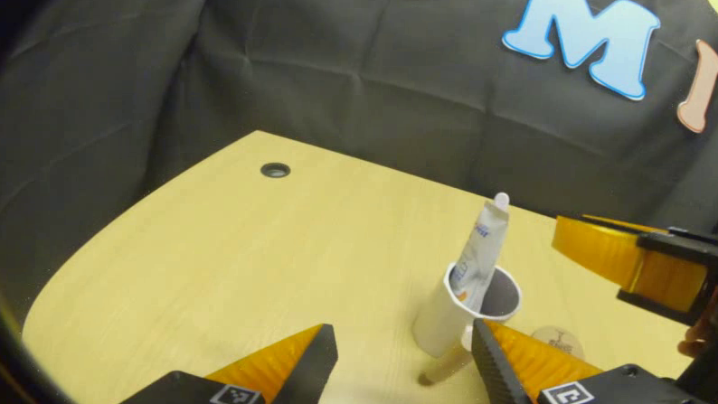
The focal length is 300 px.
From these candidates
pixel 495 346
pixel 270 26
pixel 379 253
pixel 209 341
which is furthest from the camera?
pixel 270 26

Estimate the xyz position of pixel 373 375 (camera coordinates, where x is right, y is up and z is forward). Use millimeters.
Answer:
(8, -194, 237)

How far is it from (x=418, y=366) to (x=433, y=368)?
0.04 metres

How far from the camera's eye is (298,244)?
0.39 metres

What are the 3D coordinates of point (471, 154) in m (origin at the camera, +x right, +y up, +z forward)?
(0.271, 0.133, 0.654)

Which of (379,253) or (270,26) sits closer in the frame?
(379,253)

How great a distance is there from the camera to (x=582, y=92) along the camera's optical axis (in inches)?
19.32

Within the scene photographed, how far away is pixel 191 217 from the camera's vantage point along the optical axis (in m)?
0.40

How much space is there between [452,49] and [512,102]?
0.651 feet

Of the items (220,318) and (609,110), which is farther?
(609,110)

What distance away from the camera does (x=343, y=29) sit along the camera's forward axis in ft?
1.90

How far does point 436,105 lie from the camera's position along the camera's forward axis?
0.62 metres

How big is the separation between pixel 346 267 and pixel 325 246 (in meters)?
0.05

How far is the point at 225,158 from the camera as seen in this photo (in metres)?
0.58

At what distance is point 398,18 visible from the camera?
1.760 feet

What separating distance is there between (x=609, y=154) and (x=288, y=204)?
2.579 ft

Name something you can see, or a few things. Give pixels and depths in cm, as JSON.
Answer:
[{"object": "worktop", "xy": [226, 271], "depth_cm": 32.7}, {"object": "cup", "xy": [461, 314], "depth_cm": 22.6}]

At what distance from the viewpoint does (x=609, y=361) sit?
228 mm
